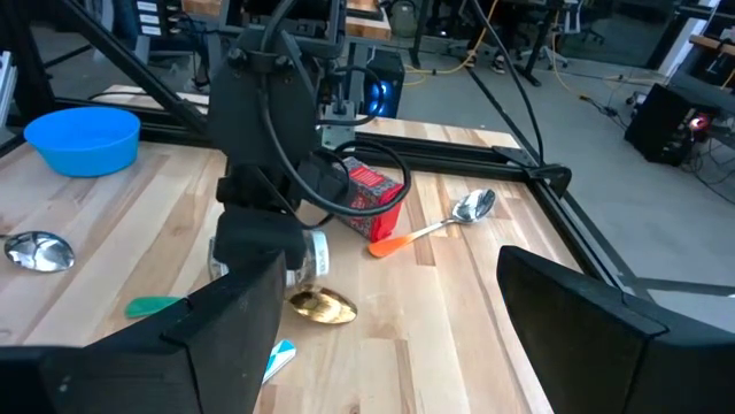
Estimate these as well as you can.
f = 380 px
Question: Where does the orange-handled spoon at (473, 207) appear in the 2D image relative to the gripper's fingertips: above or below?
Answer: The orange-handled spoon at (473, 207) appears above the gripper's fingertips in the 2D image.

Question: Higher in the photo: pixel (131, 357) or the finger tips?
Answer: In the photo, the finger tips appear higher than pixel (131, 357).

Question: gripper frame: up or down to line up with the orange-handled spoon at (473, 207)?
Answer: Move the gripper down.

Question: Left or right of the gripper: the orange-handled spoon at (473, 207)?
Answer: Right, no doubt.

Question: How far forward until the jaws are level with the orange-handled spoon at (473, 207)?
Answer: 0.357 meters more.

